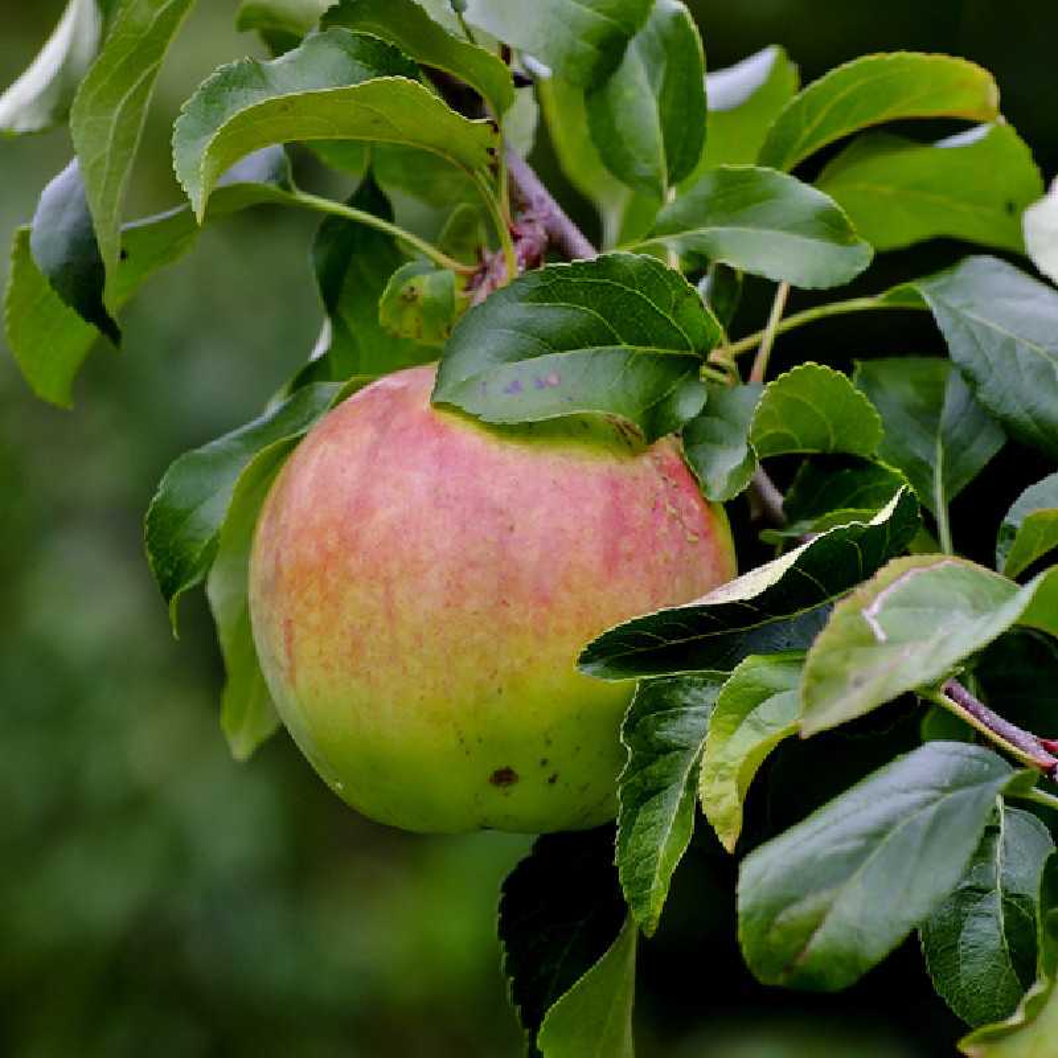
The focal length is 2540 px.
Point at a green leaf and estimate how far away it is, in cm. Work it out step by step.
Pixel: (757, 603)
Opposite edges: (590, 675), (915, 529)
Size in the image = sqrt((915 - 590)**2 + (675 - 529)**2) = 356 px
Actual size ~ 5.7 cm
Distance from the camera = focal length * actual size / size in the image = 2540 * 5.7 / 356 = 40.7 cm
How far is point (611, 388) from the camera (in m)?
0.43
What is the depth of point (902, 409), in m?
0.51
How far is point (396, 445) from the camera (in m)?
0.43
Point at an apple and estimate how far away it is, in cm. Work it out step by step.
Pixel: (468, 605)
Opposite edges: (318, 767), (627, 430)
Size in the image = sqrt((627 - 318)**2 + (767 - 430)**2) = 457 px
Actual size ~ 7.7 cm
Distance from the camera = focal length * actual size / size in the image = 2540 * 7.7 / 457 = 42.8 cm
